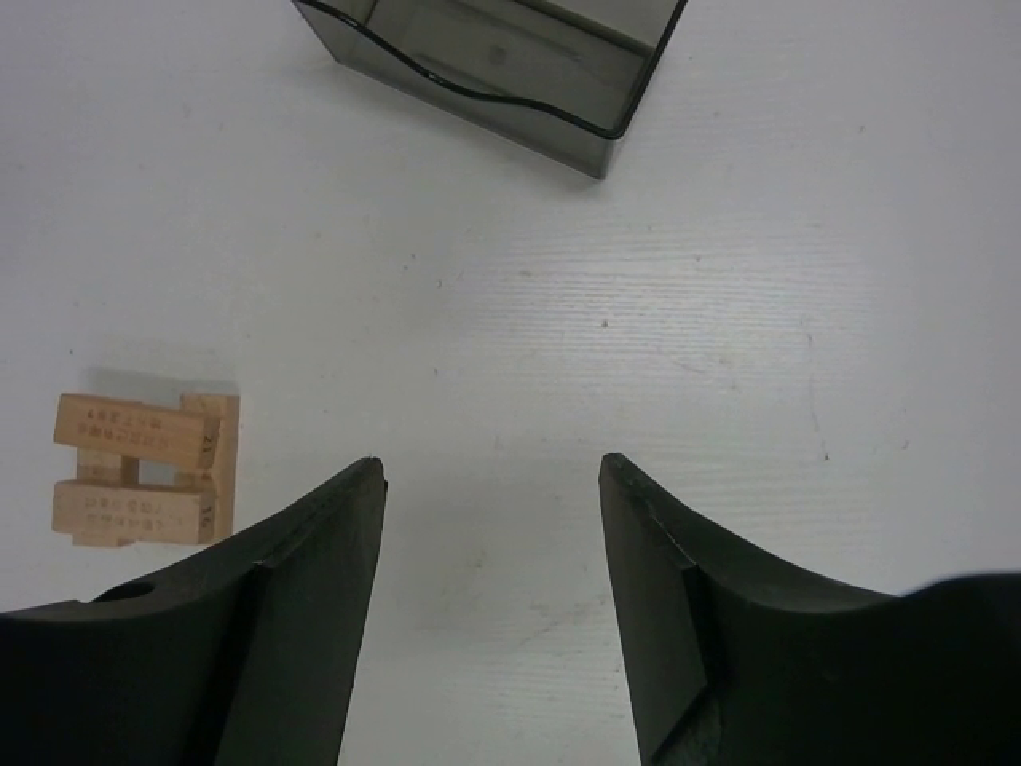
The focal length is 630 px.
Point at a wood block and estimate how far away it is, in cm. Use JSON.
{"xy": [133, 430], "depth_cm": 29.7}
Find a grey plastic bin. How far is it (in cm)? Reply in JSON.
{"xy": [544, 72], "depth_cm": 30.9}
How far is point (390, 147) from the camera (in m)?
0.32
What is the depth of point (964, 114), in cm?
29.7
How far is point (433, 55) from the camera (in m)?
0.31
